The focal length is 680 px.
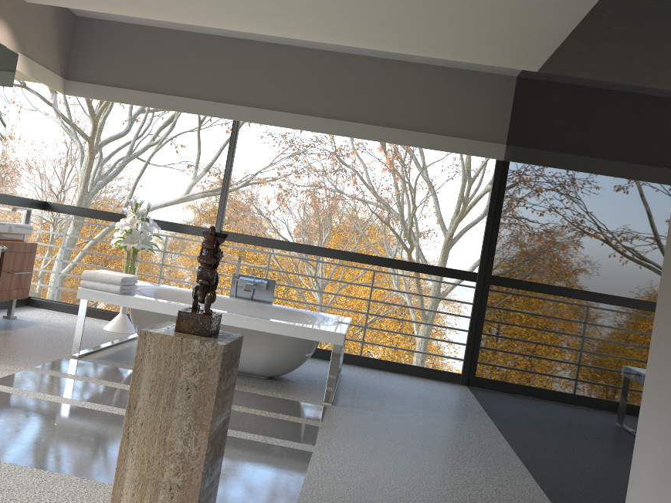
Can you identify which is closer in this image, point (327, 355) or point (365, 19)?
point (365, 19)

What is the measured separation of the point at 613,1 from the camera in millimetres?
3778

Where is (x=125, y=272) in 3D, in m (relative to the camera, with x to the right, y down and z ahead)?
(-1.95, 0.20, 6.29)

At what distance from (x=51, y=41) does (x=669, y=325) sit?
19.7 feet

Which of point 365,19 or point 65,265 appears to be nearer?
point 365,19

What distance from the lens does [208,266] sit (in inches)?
92.0

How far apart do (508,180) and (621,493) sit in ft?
12.6

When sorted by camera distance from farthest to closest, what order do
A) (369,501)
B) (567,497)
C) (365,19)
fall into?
(365,19), (567,497), (369,501)

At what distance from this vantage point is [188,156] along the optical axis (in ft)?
28.8

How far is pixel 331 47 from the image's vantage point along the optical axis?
21.6 feet

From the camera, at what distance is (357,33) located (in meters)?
5.37

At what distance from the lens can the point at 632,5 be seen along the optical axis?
345 centimetres

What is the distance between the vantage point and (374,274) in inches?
395

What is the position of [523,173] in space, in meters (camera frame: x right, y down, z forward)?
(1.50, -0.63, 5.53)

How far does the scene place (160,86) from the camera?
6782 millimetres

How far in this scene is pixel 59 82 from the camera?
22.0ft

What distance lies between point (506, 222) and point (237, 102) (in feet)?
9.36

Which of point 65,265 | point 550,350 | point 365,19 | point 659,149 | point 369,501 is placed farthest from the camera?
point 65,265

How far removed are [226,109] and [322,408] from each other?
3.38 metres

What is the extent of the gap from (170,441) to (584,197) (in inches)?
101

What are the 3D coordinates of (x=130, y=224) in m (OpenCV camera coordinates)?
(-1.89, -0.25, 6.26)

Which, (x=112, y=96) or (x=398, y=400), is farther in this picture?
(x=112, y=96)

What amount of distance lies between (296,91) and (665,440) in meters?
5.10
